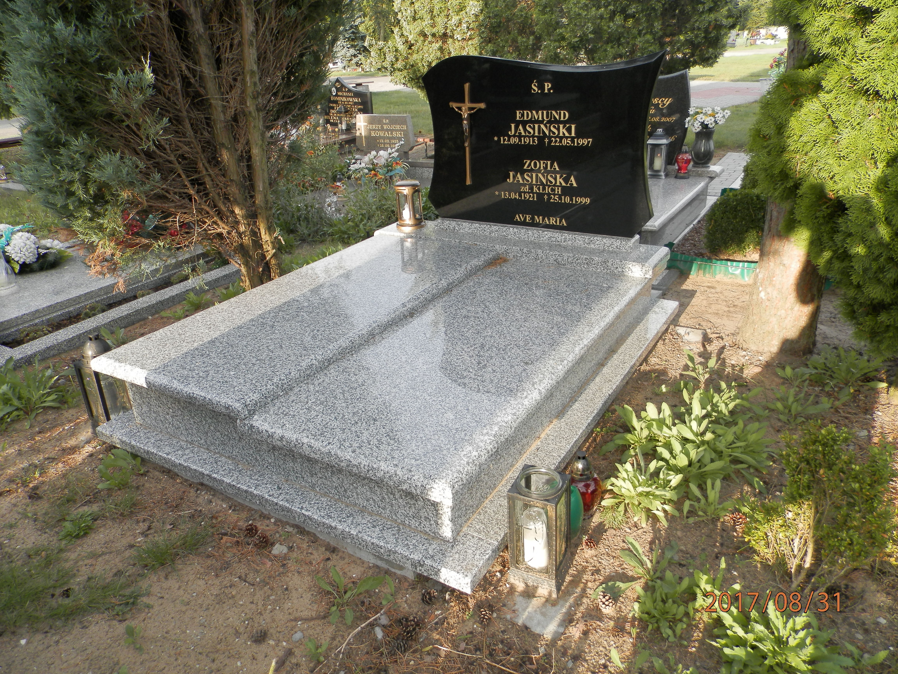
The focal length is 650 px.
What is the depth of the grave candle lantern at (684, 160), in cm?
511.2
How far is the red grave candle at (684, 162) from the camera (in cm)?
511.2
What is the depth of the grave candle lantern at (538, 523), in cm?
167.8
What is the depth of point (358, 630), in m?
1.580
